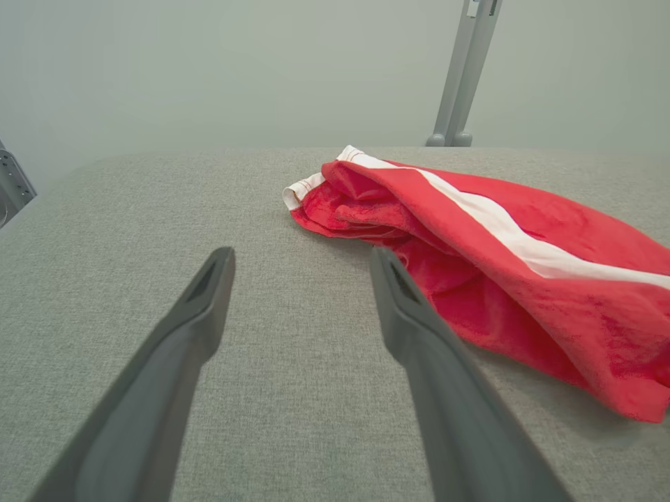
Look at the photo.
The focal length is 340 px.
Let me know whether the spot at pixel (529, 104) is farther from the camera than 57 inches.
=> no
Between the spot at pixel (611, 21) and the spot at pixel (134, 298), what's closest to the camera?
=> the spot at pixel (134, 298)
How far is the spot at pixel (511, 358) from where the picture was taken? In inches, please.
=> 8.4 inches
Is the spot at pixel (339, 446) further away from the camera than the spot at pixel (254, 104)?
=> no
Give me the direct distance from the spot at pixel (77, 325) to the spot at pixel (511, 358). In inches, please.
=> 10.8 inches
